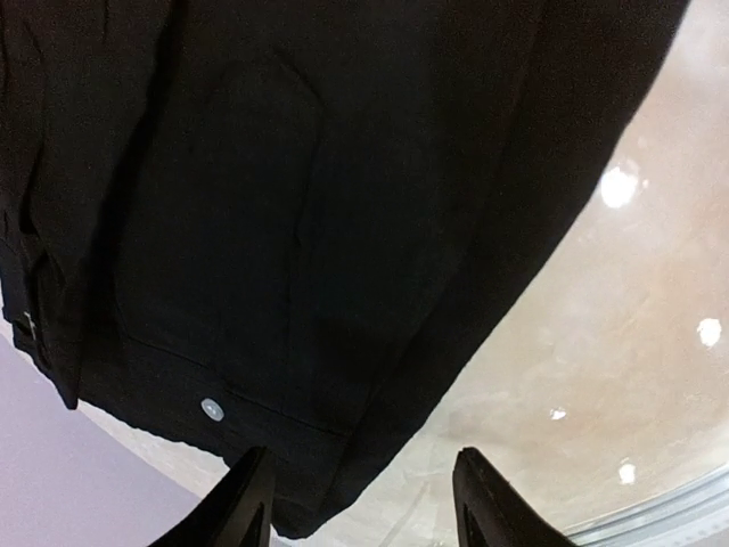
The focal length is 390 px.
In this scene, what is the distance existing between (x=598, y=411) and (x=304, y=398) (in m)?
0.108

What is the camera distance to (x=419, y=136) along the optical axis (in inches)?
3.00

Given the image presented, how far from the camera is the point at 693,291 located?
0.083 meters

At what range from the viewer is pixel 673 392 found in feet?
0.341

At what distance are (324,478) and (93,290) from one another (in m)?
0.125

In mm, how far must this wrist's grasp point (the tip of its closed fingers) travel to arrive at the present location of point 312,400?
43

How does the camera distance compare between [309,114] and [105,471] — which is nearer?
[309,114]

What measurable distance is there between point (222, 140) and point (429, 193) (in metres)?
0.052

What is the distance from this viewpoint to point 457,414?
0.135 m

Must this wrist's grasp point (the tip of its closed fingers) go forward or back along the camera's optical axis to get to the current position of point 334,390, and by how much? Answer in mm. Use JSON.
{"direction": "forward", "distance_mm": 33}

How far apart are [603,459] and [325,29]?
0.186 meters

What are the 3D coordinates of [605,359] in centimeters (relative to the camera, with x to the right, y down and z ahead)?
(7.8, 2.9, 10.5)

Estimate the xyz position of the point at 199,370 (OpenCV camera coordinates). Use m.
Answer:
(-0.065, 0.041, 0.143)

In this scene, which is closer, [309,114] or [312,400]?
[309,114]

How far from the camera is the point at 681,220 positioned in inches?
2.96

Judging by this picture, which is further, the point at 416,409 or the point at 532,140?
the point at 416,409

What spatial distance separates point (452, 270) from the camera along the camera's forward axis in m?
0.093

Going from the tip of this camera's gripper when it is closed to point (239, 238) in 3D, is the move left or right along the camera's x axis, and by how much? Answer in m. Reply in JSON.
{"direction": "left", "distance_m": 0.034}

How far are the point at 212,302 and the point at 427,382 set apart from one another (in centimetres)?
7.4

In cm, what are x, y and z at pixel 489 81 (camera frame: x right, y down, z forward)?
(2.5, -3.6, 6.7)

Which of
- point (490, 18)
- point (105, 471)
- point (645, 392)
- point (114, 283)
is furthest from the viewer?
point (105, 471)

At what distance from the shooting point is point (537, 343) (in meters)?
0.108

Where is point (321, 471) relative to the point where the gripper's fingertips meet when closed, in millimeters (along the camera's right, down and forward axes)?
(-18, 36, 60)

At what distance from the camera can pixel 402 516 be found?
20.7 cm

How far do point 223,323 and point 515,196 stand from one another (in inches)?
3.85

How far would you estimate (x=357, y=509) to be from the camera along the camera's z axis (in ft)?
0.710

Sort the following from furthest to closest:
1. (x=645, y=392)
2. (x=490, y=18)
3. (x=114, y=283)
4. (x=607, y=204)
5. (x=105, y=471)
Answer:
(x=105, y=471) > (x=114, y=283) > (x=645, y=392) > (x=607, y=204) > (x=490, y=18)
